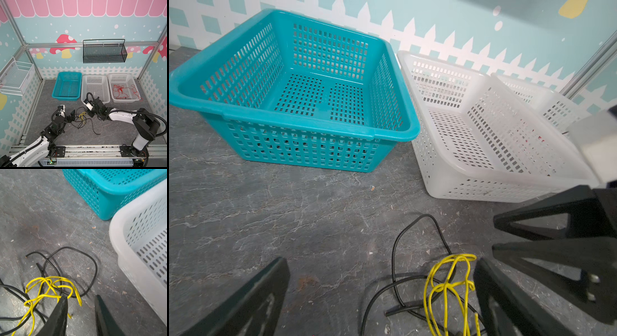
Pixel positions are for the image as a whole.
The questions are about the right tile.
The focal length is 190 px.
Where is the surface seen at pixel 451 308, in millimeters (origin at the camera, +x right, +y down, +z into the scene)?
(64, 145, 219)

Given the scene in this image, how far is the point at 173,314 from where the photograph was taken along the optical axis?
0.478 ft

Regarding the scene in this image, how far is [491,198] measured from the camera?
31.8cm

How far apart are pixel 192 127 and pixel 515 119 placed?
57.3cm

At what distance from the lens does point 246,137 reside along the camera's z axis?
7.97 inches

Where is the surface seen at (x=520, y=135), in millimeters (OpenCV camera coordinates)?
(256, -61, 396)

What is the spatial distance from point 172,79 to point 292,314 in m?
0.231

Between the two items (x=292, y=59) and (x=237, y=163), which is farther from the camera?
(x=292, y=59)

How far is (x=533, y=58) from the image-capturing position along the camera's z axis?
1.999 feet

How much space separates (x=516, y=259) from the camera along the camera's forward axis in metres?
0.177

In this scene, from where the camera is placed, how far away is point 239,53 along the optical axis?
251 millimetres

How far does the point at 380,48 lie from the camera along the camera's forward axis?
434 mm

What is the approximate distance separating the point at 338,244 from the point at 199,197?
0.552 ft

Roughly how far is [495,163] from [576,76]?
56.0 centimetres

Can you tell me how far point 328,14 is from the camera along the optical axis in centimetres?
42.0

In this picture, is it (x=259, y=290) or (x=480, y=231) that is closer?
(x=259, y=290)

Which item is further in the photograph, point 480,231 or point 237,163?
point 480,231
